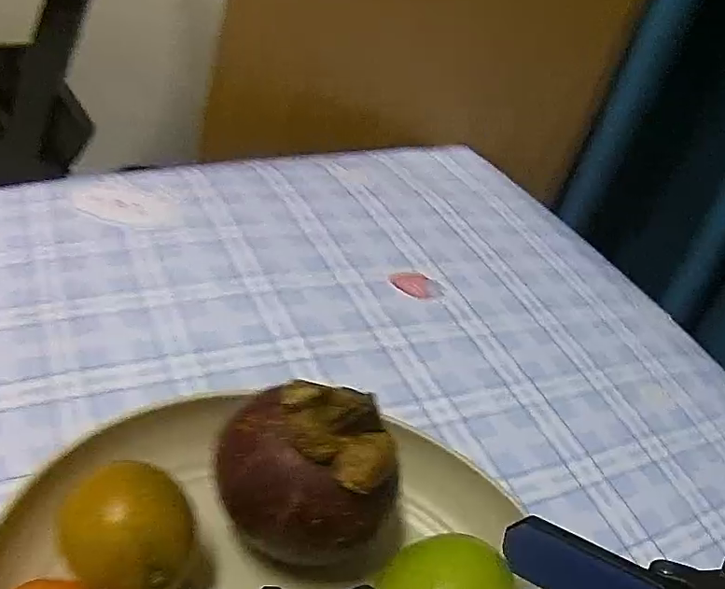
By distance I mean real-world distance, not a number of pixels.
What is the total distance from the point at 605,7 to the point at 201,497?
1.573ft

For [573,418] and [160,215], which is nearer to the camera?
[573,418]

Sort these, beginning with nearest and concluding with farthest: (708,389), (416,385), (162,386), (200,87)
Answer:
(162,386)
(416,385)
(708,389)
(200,87)

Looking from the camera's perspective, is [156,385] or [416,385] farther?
[416,385]

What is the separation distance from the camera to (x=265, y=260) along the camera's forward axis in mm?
364

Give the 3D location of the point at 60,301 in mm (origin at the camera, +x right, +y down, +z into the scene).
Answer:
(-138, -2, 303)

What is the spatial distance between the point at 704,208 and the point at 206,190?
376 millimetres

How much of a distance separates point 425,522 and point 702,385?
23.0 centimetres

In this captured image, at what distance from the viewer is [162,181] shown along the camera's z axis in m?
0.413

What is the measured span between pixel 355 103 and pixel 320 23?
7.4 cm

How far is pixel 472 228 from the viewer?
454 millimetres

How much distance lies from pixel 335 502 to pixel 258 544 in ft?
0.095

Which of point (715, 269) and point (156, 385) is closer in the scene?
point (156, 385)

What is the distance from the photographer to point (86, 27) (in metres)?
1.074

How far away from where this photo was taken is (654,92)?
1.741 feet

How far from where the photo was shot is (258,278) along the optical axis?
348 millimetres

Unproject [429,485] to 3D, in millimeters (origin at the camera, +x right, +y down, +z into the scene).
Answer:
(23, 66, 236)

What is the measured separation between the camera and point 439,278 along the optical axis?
390mm

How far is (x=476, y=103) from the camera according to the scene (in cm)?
56.3

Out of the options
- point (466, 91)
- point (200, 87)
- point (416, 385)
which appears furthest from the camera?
point (200, 87)

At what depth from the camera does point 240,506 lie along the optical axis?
0.192 m

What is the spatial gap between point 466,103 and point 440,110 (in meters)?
0.021

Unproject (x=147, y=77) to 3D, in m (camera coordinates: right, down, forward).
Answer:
(-0.364, -0.383, 1.137)
